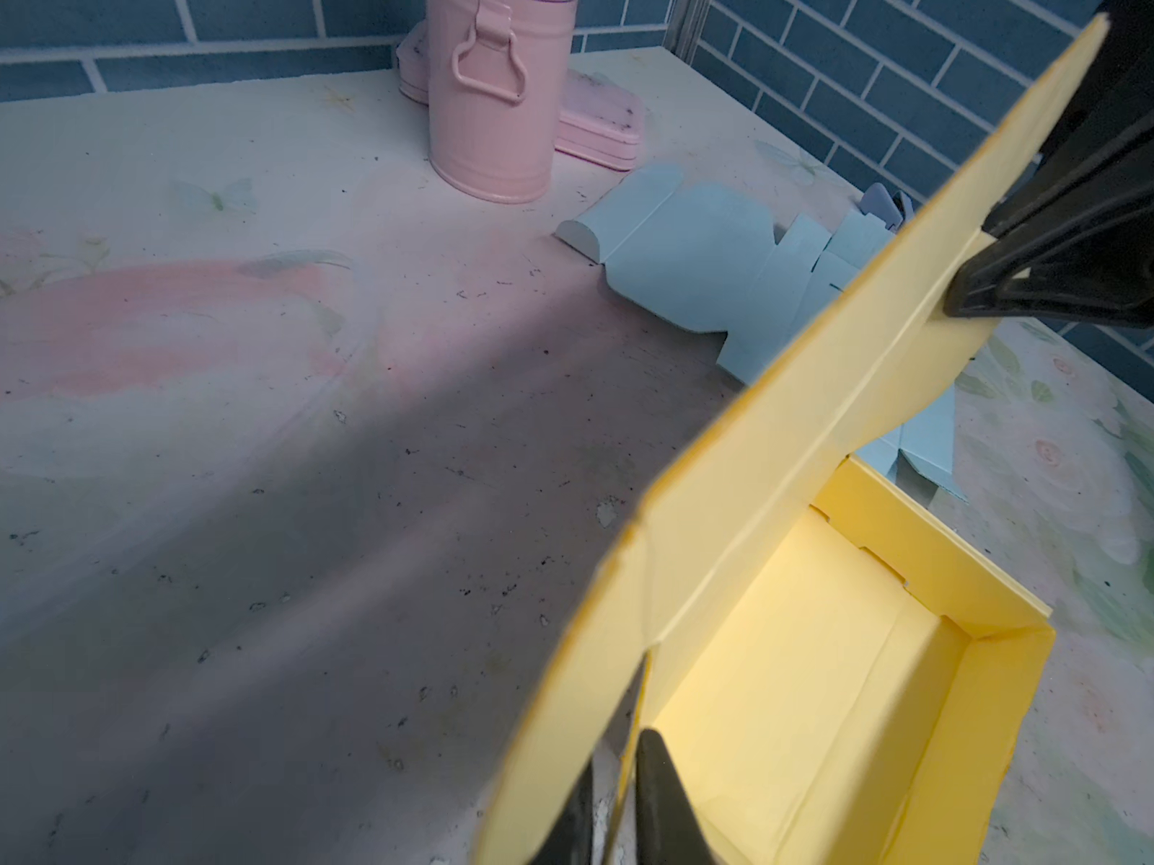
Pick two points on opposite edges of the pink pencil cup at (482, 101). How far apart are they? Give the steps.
Real size ≈ 8.6 cm
Opposite edges: (429, 101), (560, 101)
Apparent size = 560 − 429 = 131 px
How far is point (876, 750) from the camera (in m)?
0.214
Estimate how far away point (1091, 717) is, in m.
0.270
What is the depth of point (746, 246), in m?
0.415
